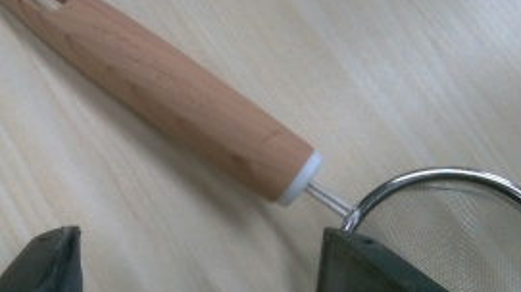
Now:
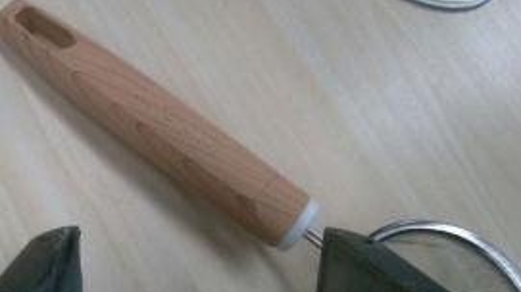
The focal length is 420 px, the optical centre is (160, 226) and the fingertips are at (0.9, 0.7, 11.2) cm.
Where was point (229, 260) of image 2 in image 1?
[231, 218]
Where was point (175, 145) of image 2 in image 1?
[169, 105]
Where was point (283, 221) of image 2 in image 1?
[280, 180]
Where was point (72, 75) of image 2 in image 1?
[65, 38]
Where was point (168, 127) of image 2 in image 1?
[160, 88]
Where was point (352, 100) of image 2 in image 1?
[353, 54]
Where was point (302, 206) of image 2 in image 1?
[303, 161]
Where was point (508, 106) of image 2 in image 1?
[508, 58]
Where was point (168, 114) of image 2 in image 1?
[161, 73]
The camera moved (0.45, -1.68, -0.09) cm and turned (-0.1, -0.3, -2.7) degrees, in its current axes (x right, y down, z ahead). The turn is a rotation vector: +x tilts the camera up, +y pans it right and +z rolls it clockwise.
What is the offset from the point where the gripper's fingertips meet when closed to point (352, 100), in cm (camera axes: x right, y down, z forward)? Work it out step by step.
Same point in image 1: (353, 54)
Lens distortion: small
Corrected for the turn = (353, 54) rotated by (0.1, 0.3, 2.7) degrees = (364, 62)
Shift in y = 62 - 100 = -38 px
Pixels from centre = 62 - 226 = -164 px
Depth = (focal length × move down - pixels from centre × move ahead) / shift = (420 × (-1.68) - (-164) × (-0.09)) / (-38) = (-705.6 - 14.76) / (-38) = -720.36 / (-38) = 19.0 cm
Right of the camera = (x - centre x) × depth / focal length = (352 - 160) × 19.0 / 420 = 8.7 cm
Down from the camera = (y - centre y) × depth / focal length = (100 - 226) × 19.0 / 420 = -5.7 cm
From the fingertips = (right, down, depth) - fingertips = (8.7, -5.7, 19.0) - (0.9, 0.7, 11.2) = (7.8, -6.4, 7.8) cm
Would the fingertips close on that exact spot? no
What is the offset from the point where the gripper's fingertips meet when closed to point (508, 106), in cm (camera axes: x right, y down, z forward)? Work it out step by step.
Same point in image 1: (508, 58)
Lens distortion: small
Corrected for the turn = (508, 58) rotated by (0.1, 0.3, 2.7) degrees = (520, 73)
Shift in y = 73 - 106 = -33 px
Pixels from centre = 73 - 226 = -153 px
Depth = (focal length × move down - pixels from centre × move ahead) / shift = (420 × (-1.68) - (-153) × (-0.09)) / (-33) = (-705.6 - 13.77) / (-33) = -719.37 / (-33) = 21.8 cm
Right of the camera ≈ 18.3 cm
Down from the camera ≈ -6.3 cm
From the fingertips = (right, down, depth) - fingertips = (18.3, -6.3, 21.8) - (0.9, 0.7, 11.2) = (17.4, -7.0, 10.6) cm
Would the fingertips close on that exact spot? no
